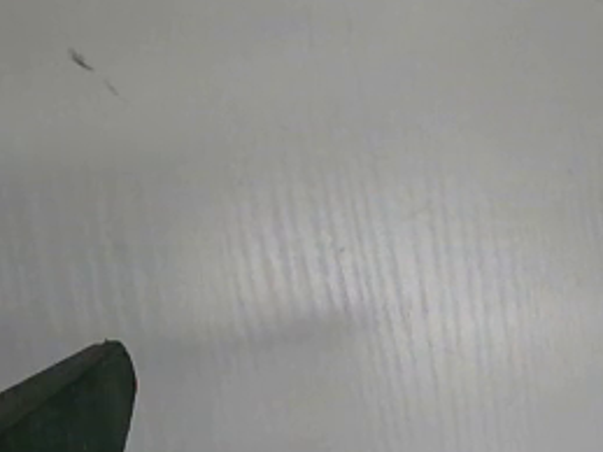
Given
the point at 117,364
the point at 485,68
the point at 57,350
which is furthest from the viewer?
the point at 485,68

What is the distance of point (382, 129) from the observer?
0.271 meters

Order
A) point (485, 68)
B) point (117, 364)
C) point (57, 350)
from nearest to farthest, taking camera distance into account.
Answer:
1. point (117, 364)
2. point (57, 350)
3. point (485, 68)

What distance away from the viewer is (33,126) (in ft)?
0.842

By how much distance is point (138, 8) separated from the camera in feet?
0.862

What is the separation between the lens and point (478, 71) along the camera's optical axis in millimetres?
277

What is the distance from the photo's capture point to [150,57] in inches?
10.34

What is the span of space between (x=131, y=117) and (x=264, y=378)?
8.2 centimetres

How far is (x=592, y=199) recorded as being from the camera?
0.280 meters

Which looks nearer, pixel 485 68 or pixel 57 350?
pixel 57 350

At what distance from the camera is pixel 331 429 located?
264mm

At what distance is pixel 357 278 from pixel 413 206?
0.090 feet

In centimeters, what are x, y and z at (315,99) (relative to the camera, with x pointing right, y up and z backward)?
(0.5, 3.7, -26.9)

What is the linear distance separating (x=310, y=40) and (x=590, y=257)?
0.355 feet

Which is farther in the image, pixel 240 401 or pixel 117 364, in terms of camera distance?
pixel 240 401

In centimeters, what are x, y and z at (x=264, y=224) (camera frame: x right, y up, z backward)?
(-1.0, 0.0, -26.4)

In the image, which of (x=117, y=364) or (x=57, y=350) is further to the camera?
(x=57, y=350)

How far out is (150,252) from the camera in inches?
10.21

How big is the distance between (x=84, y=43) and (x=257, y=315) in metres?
0.089

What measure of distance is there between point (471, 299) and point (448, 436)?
0.042 metres

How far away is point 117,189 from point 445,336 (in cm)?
10.3

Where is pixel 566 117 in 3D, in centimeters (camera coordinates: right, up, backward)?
(8.3, 3.4, -28.0)

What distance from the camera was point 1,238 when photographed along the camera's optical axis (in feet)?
0.833
